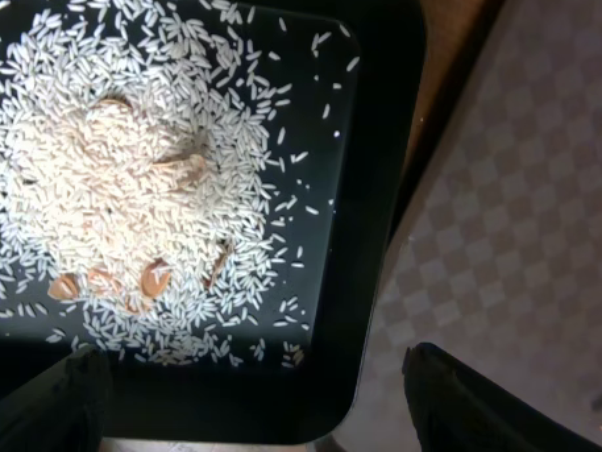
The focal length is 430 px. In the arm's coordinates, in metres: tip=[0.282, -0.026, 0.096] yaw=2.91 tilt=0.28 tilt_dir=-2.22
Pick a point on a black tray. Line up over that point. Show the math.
Black tray: pixel (370, 175)
Spot straight below the gripper: (227, 245)
Offset right in the image ≈ 0.058 m
Offset up in the image ≈ 0.034 m
Image right, in the arm's axes = (cos(yaw), sin(yaw)) = (cos(2.91), sin(2.91)) = (-0.973, 0.230)
Image up, in the arm's axes = (-sin(yaw), cos(yaw)) = (-0.230, -0.973)
Move = offset right × image right + offset up × image up = 0.058 × (-0.973, 0.230) + 0.034 × (-0.230, -0.973) = (-0.064, -0.020) m
New position = tip + move = (0.282, -0.026) + (-0.064, -0.020) = (0.218, -0.046) m
Length of the move = √((-0.064)² + (-0.020)²) = 0.067 m
Lined up already (within 0.02 m)? 0.067 ≥ 0.02, so no
